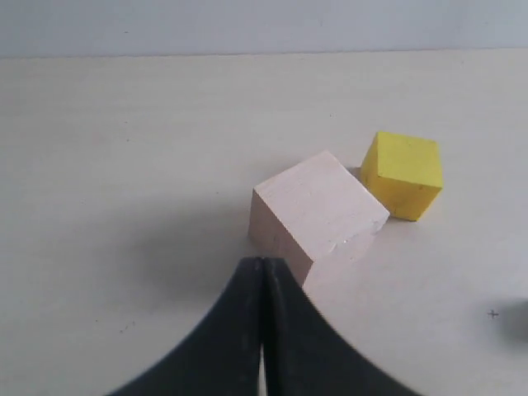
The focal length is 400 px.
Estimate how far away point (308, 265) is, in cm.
30.5
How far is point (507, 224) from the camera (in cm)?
42.9
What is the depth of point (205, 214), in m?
0.401
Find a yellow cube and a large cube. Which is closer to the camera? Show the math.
Yellow cube: at (402, 173), depth ≈ 38.1 cm
Large cube: at (318, 216), depth ≈ 31.9 cm
Comparison: 31.9 < 38.1
Answer: large cube
